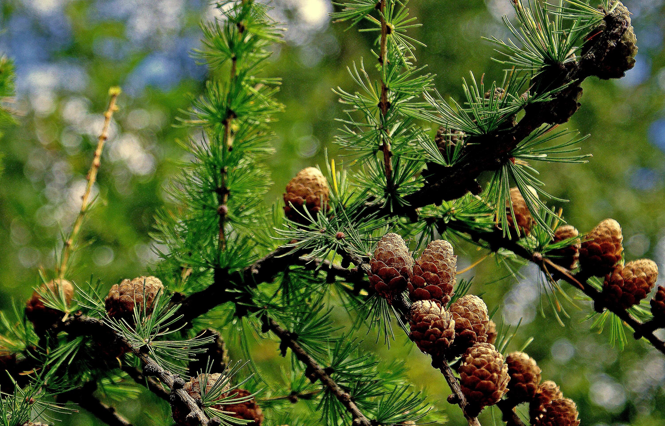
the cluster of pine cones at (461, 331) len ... 0.11 metres
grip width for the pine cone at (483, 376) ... 0.02 metres
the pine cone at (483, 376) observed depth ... 0.25 metres
